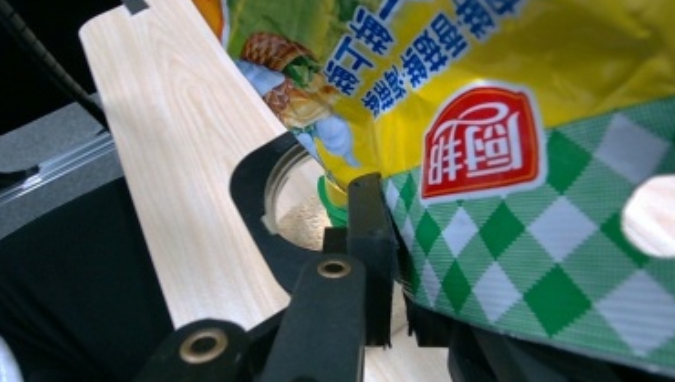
Query: Check if the pouch near (553, 264) is closer to camera than the spot at (265, 254). True or false?
Result: True
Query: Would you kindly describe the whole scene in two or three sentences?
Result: A black gripper reaches over a surface with a pale wood-grain pattern, next to a glossy yellow package with a green-and-white checked section and a red logo. Part of something green and a round shape with a black surround can be seen behind the gripper. Dark areas and a grey edge with a metallic strip appear on the left.
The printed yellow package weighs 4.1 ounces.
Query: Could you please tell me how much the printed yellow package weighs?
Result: 4.1 ounces
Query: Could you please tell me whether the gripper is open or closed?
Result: The gripper appears to be closed or nearly closed, with its jaws close together.
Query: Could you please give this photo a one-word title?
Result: Packaging
